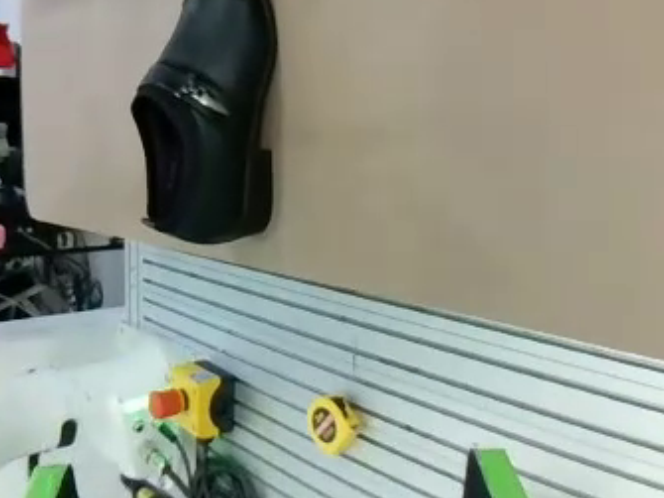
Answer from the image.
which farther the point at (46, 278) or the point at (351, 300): the point at (46, 278)
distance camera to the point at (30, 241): 10.1 ft
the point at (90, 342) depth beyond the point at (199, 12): 5.1 ft
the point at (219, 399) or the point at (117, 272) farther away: the point at (117, 272)
